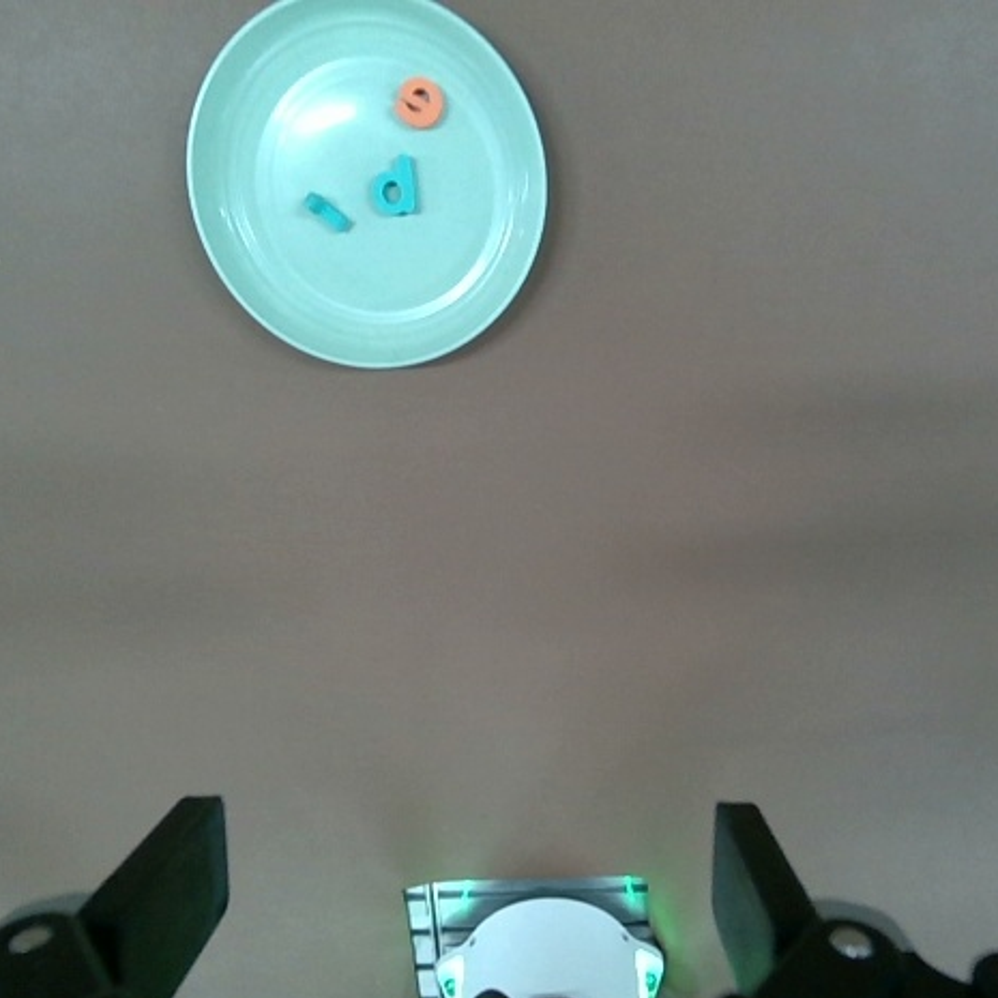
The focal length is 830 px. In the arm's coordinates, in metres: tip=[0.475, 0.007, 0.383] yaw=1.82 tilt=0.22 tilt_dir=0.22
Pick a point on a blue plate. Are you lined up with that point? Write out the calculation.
Blue plate: at (301, 138)
Going straight down, the gripper lands at: (513, 410)
Gap right in the picture ≈ -0.117 m
Gap up in the picture ≈ 0.160 m
Picture right, in the arm's axes = (cos(yaw), sin(yaw)) = (cos(1.82), sin(1.82)) = (-0.247, 0.969)
Picture up, in the arm's axes = (-sin(yaw), cos(yaw)) = (-0.969, -0.247)
Move = gap right × picture right + gap up × picture up = -0.117 × (-0.247, 0.969) + 0.160 × (-0.969, -0.247) = (-0.126, -0.153) m
Target = tip + move = (0.475, 0.007) + (-0.126, -0.153) = (0.349, -0.146) m
Length of the move = √((-0.126)² + (-0.153)²) = 0.198 m
Lined up (within 0.02 m)? 0.198 ≥ 0.02, so no
